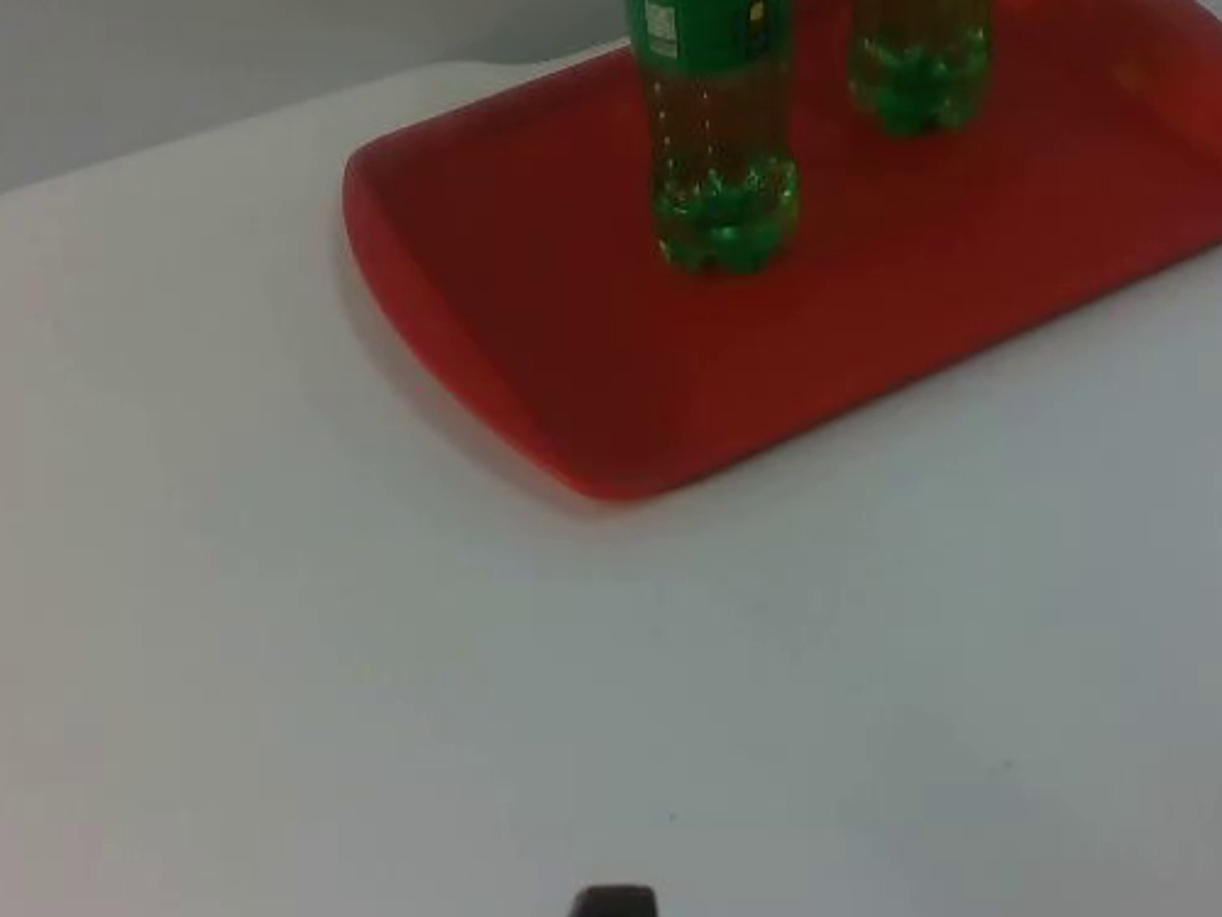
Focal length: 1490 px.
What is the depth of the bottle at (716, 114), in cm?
56.3
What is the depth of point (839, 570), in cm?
51.7
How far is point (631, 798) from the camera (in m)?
0.463
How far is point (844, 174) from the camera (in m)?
0.656
